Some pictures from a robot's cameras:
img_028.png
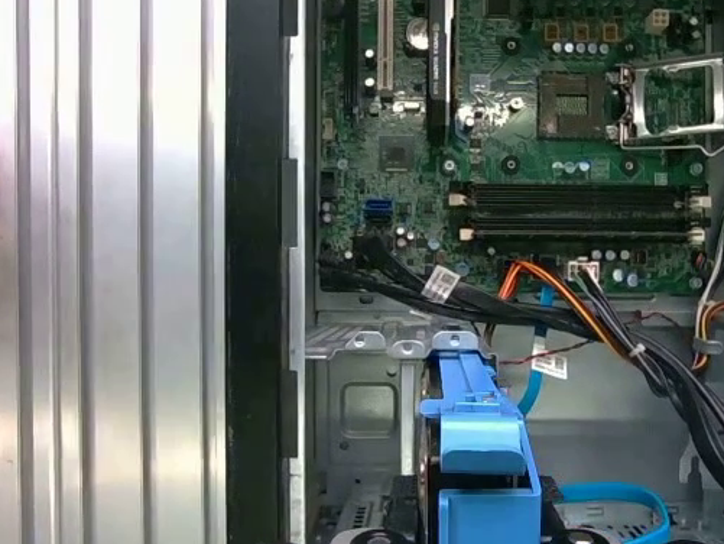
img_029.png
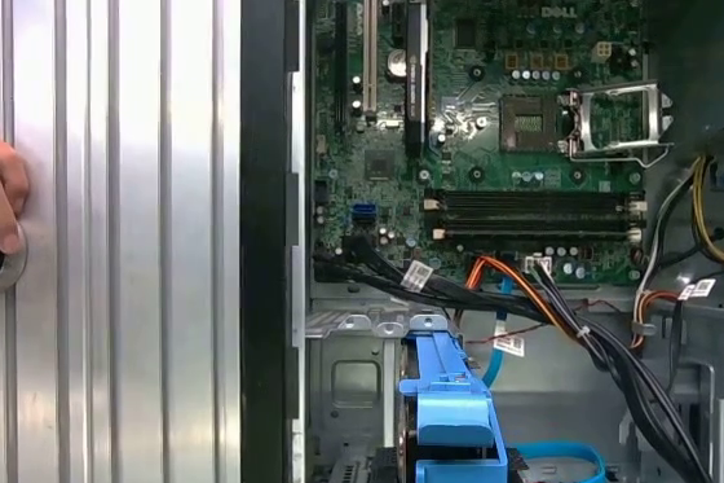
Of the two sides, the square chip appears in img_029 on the right.
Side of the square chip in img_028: right.
